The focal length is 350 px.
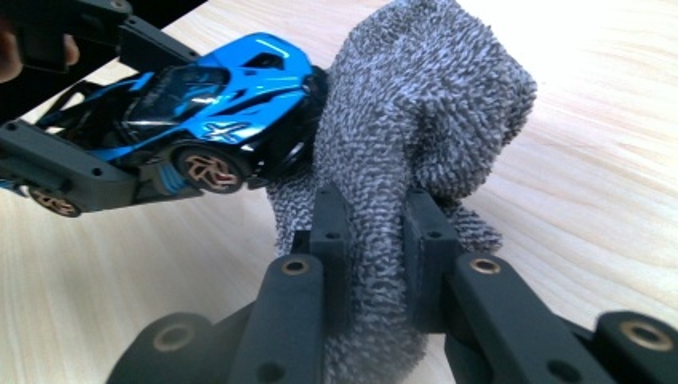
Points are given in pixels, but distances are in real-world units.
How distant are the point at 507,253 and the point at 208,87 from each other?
6.33 inches

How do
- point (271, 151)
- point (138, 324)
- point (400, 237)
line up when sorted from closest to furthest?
point (400, 237) → point (271, 151) → point (138, 324)

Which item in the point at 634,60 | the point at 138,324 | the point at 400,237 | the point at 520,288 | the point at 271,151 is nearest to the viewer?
the point at 520,288

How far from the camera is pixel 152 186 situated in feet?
0.412

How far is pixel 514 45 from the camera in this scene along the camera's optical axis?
0.884ft

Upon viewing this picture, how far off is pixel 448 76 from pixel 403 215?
0.036 m

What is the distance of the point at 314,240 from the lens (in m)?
0.073

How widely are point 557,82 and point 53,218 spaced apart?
1.328ft

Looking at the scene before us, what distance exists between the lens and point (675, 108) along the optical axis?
204 millimetres

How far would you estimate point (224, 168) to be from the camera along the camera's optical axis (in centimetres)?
11.0

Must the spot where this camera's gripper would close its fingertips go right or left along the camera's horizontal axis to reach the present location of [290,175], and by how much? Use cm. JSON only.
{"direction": "left", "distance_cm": 2.5}

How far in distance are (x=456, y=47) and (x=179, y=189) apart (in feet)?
0.326

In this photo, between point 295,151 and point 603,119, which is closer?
point 295,151

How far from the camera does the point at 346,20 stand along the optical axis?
356mm

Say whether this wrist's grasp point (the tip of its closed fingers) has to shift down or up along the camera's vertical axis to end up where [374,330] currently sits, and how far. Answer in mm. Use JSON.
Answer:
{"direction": "down", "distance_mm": 25}

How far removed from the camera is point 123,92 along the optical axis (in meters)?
0.136

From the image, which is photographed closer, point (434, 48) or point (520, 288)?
point (520, 288)

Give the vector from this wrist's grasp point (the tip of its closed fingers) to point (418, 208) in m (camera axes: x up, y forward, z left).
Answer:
(0.002, -0.028, -0.011)

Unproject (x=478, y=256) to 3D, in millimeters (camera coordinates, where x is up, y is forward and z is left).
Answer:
(-14, 72, -29)

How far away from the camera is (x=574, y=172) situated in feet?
0.644

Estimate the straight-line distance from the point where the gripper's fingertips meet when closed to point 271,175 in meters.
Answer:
0.033

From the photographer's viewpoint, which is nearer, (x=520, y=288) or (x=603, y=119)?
(x=520, y=288)

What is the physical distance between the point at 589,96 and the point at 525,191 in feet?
0.288

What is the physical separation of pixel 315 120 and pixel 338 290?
53 millimetres

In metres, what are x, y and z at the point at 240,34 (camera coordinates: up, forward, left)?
(0.181, 0.398, 0.113)

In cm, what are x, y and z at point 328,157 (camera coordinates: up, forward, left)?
(1.0, 9.9, 0.3)

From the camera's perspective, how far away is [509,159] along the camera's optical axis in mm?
212
